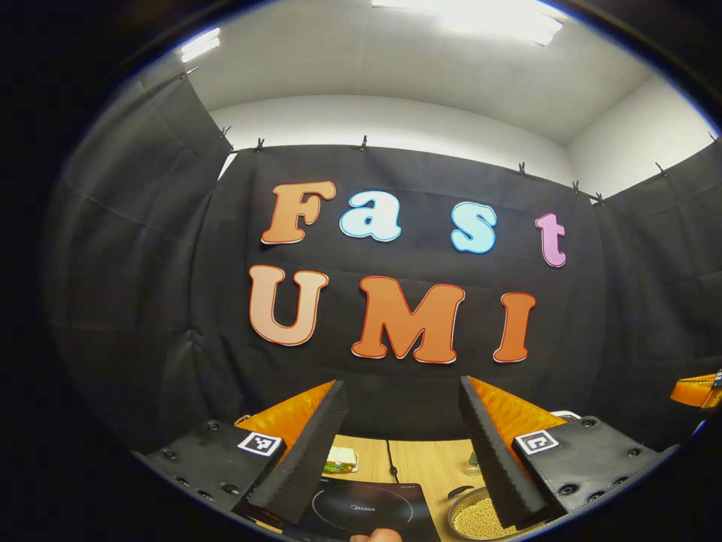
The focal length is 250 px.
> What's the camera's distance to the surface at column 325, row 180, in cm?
The surface at column 325, row 180 sits about 84.7 cm away.
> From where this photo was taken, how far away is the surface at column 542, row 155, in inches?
Around 55.1 in.
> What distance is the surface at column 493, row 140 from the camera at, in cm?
Depth: 143.9 cm.
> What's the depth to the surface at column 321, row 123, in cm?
About 144.0 cm.
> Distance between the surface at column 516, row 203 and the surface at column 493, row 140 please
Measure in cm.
Close to 115.9 cm.
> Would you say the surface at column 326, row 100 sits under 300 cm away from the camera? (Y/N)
Y.
